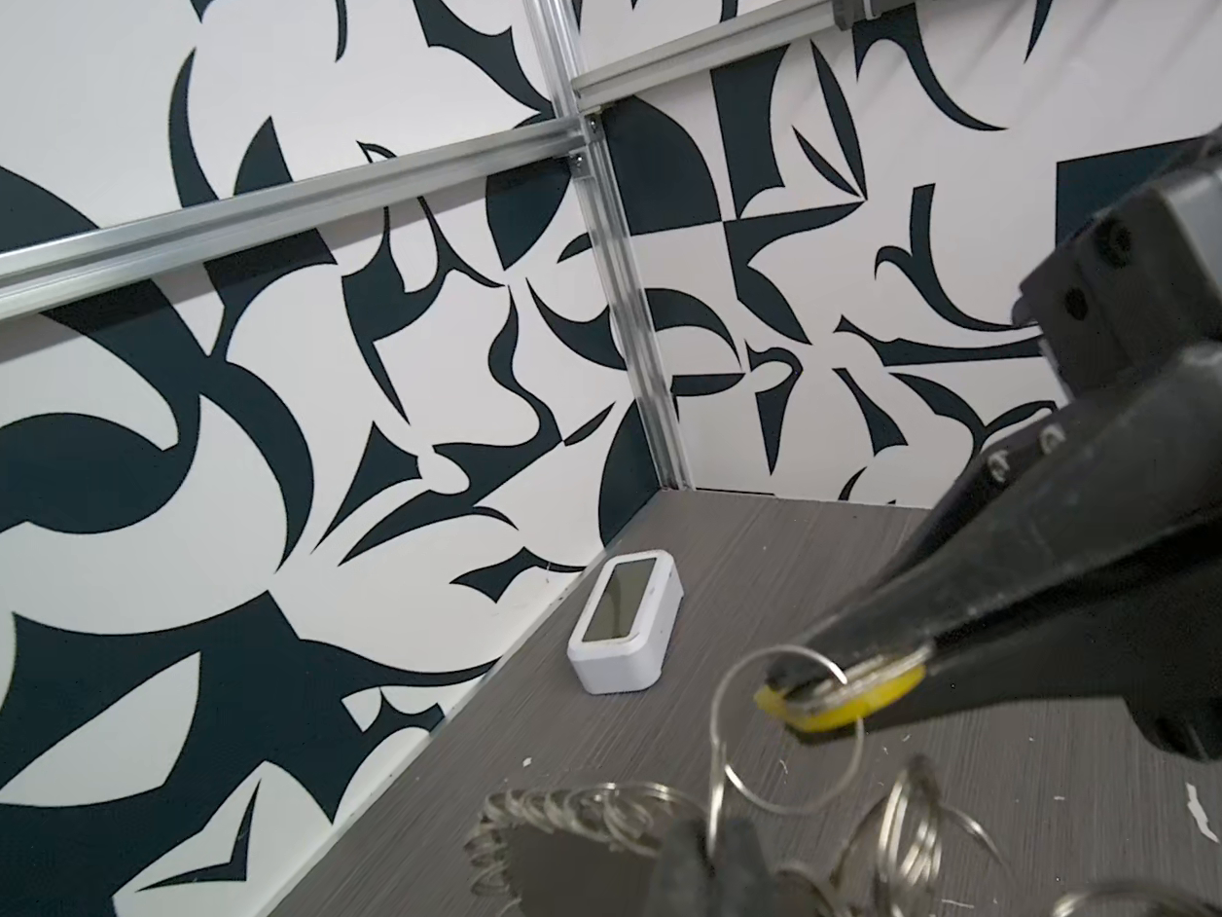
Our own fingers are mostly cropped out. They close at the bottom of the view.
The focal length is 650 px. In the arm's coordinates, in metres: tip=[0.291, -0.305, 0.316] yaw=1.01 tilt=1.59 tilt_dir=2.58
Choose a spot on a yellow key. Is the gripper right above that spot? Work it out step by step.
Yellow key: at (850, 704)
Where the gripper would land: below the picture
Gap right in the picture ~ 0.027 m
Gap up in the picture ~ 0.013 m
Picture right, in the arm's axes = (cos(yaw), sin(yaw)) = (cos(1.01), sin(1.01)) = (0.532, 0.847)
Picture up, in the arm's axes = (-sin(yaw), cos(yaw)) = (-0.847, 0.532)
Move = gap right * picture right + gap up * picture up = 0.027 * (0.532, 0.847) + 0.013 * (-0.847, 0.532) = (0.003, 0.030) m
New position = tip + move = (0.291, -0.305) + (0.003, 0.030) = (0.294, -0.275) m
Length of the move = sqrt(0.003**2 + 0.030**2) = 0.030 m
Lined up (within 0.02 m)? 0.030 >= 0.02, so no
